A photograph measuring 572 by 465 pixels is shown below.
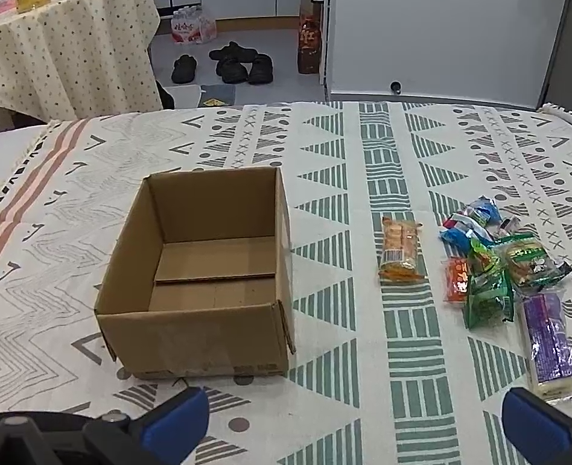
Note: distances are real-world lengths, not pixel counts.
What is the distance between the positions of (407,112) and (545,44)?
1221 mm

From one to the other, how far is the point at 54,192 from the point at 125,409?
1.422 ft

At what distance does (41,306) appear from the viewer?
1.538 feet

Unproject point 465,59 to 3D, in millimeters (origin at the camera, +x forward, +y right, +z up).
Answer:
(1598, 684, 711)

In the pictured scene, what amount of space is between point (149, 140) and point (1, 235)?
0.302 m

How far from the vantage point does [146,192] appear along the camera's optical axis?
0.470m

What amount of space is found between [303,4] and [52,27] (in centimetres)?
167.9

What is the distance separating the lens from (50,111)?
0.889 metres

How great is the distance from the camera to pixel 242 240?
51.7cm

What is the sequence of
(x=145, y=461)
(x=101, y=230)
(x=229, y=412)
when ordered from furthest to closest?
1. (x=101, y=230)
2. (x=229, y=412)
3. (x=145, y=461)

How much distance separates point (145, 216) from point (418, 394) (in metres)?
0.328

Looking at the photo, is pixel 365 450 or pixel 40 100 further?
pixel 40 100

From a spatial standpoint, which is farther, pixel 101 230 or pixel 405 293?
pixel 101 230

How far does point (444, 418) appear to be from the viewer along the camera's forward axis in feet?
1.130

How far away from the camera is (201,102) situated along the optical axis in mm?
1860

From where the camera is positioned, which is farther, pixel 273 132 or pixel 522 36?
pixel 522 36

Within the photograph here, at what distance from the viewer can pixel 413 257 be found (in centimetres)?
46.6

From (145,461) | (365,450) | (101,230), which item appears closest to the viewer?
(145,461)

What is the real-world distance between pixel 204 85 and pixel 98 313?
1.841m

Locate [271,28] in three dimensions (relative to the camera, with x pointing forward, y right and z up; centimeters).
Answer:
(265.3, -12.8, 130.0)

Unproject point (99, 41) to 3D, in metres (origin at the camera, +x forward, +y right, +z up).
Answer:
(0.883, -0.427, 0.431)

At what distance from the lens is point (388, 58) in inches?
64.55

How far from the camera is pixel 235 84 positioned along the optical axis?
1.997 metres
